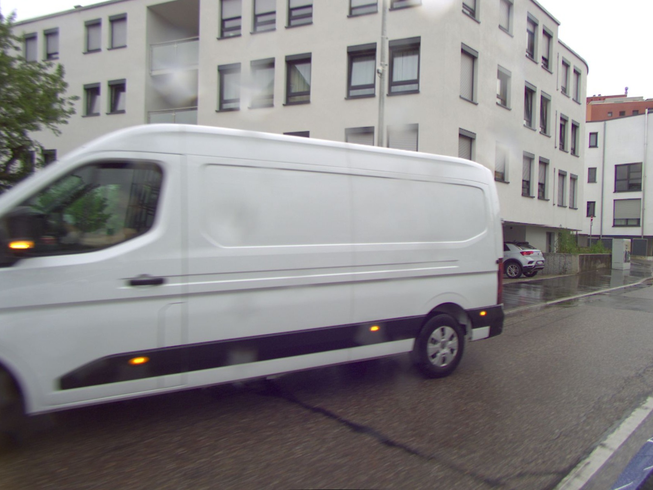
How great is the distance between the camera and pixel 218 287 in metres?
3.36

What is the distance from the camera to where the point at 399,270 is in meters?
4.17

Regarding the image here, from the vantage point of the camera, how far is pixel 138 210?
3148 millimetres

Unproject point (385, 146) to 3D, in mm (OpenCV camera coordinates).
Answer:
(630, -1000, 4257)

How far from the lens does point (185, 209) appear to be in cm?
329

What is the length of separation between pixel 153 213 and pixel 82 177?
536 millimetres

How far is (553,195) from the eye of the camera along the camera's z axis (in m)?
18.2

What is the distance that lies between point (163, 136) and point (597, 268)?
21.8 metres

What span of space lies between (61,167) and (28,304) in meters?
0.95

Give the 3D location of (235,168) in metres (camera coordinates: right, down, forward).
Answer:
(-0.79, -0.64, 3.51)

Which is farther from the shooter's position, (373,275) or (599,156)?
(599,156)

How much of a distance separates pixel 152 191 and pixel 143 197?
228mm

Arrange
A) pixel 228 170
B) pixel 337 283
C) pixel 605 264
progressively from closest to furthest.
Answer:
pixel 228 170
pixel 337 283
pixel 605 264

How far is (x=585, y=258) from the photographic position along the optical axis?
60.1 feet

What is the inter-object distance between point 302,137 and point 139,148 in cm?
141

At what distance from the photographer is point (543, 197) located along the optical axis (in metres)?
17.6

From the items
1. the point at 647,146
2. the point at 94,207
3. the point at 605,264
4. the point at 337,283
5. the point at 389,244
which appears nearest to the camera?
the point at 94,207

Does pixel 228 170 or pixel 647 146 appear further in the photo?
pixel 647 146

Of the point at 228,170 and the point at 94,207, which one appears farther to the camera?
the point at 228,170

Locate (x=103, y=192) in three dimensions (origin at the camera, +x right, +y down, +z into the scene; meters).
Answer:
(-1.65, -0.37, 3.04)

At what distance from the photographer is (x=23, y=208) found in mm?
2806

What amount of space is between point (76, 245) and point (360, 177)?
98.6 inches

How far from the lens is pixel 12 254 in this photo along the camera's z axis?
8.98 ft
